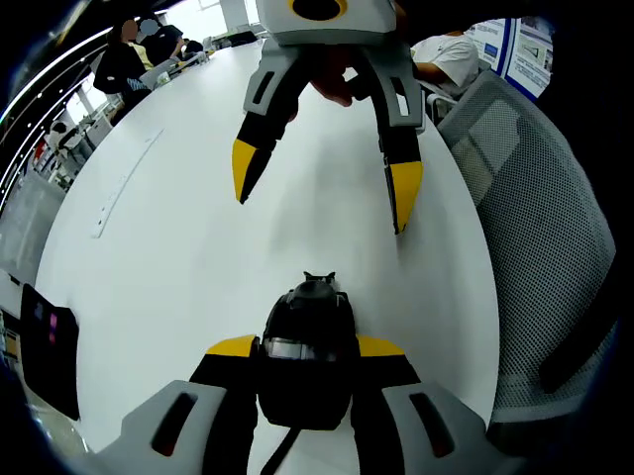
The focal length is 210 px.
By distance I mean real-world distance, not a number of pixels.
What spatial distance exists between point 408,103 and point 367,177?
0.129m

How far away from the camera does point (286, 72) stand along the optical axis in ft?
0.350

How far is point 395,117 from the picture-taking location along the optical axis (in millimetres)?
104

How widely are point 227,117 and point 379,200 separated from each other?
0.329 m

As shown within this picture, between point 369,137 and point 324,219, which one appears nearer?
point 324,219

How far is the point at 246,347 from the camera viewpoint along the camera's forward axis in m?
0.088

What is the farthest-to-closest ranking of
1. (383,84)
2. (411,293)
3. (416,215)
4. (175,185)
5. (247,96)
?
(175,185) > (416,215) > (411,293) > (247,96) > (383,84)

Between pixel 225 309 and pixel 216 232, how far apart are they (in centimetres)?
8.4

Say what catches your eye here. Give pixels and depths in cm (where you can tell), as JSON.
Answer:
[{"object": "mesh chair", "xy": [530, 219]}, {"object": "case", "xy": [308, 346], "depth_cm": 7.8}]

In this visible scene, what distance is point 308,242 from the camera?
7.61 inches

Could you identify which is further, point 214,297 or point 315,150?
point 315,150

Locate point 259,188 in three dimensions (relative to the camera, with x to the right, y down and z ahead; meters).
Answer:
(-0.061, -0.061, 0.230)

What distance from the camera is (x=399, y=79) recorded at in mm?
93

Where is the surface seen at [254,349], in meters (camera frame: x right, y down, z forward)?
(-0.028, 0.053, 0.090)

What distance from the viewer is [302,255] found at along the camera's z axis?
0.188m

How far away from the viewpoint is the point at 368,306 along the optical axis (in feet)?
0.534

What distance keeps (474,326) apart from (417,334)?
0.210ft

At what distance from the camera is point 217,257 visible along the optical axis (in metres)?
0.193
